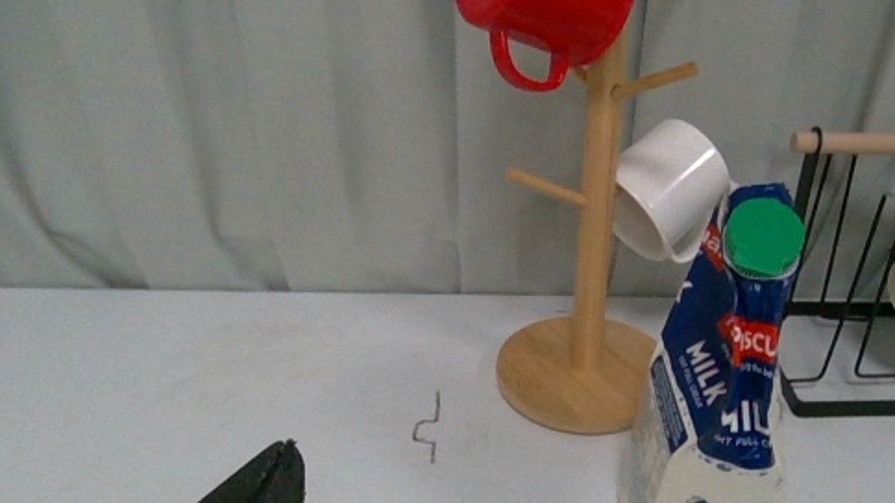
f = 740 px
Tapping the green cap at 764,228 on its left side as the camera sees it: will that move the green cap at 764,228 away from the wooden mug tree?

yes

Is it true that the green cap at 764,228 is anywhere but the right half of the image?

no

Moving at the same steady speed straight from the camera, which could the gripper reach first, the green cap at 764,228 or the wooden mug tree?

the green cap

